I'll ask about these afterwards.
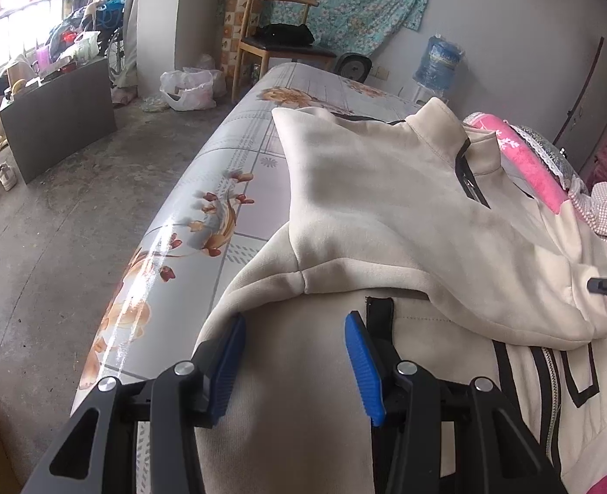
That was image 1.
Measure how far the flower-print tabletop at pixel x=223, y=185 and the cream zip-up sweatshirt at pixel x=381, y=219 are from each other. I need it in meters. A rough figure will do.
0.12

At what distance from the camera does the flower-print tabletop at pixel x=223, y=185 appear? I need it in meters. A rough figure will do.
0.19

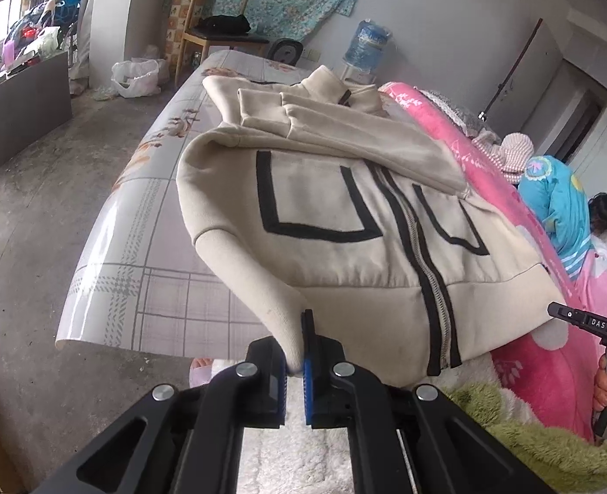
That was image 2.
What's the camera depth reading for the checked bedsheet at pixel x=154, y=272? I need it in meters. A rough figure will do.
0.17

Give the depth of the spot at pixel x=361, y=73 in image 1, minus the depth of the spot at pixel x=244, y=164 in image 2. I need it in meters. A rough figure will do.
1.18

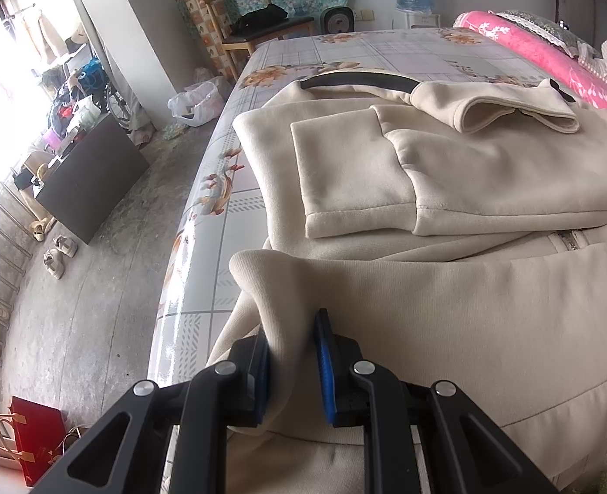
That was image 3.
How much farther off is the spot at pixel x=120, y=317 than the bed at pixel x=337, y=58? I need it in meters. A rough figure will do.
0.40

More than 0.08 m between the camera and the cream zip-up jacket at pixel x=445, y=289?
yes

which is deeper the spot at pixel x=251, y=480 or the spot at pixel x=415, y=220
spot at pixel x=415, y=220

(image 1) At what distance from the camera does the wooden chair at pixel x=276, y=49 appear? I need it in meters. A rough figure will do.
0.97

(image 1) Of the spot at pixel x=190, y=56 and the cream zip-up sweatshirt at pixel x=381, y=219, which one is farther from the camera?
spot at pixel x=190, y=56

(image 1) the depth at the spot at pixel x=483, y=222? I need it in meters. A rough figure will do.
0.23

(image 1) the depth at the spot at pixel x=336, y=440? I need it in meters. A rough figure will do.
0.10

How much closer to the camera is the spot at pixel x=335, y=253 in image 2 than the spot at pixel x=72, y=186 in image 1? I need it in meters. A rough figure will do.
0.51

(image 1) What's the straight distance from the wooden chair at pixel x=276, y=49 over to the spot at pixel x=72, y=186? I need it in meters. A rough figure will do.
1.05

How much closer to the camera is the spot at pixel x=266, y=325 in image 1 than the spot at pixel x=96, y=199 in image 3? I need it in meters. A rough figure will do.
0.88

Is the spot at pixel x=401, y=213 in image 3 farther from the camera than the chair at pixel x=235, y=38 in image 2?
no

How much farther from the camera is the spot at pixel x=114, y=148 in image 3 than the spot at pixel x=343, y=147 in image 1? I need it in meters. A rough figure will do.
0.78

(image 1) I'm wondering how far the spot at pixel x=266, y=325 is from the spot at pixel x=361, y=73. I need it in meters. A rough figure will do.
1.81

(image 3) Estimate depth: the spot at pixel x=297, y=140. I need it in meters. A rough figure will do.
0.18

